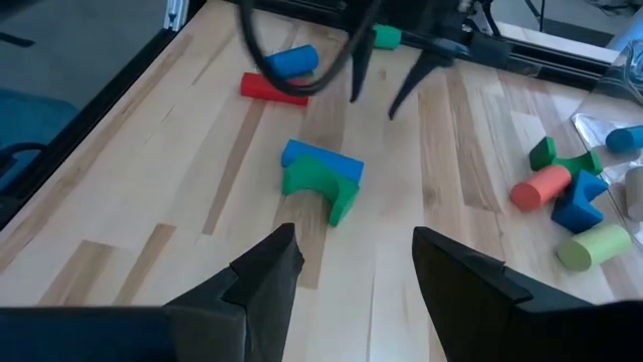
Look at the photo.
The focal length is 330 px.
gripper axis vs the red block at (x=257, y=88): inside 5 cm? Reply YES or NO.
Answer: NO
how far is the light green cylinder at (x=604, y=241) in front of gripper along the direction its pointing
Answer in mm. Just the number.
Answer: 157
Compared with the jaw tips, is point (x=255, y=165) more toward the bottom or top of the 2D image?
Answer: top
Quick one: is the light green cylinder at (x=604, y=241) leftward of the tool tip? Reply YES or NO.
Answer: NO
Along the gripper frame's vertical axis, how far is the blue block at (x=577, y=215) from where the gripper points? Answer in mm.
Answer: 86 down
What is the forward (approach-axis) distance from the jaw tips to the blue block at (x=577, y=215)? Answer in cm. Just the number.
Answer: 18.7
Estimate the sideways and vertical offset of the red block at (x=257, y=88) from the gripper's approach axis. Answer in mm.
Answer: 89 to the left and 25 up
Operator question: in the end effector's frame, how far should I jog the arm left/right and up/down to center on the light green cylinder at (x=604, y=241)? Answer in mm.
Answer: 237 to the right and 96 down
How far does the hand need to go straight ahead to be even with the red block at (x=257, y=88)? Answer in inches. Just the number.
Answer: 10.9
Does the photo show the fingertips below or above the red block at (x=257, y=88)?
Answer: below
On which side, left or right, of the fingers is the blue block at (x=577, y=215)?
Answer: right
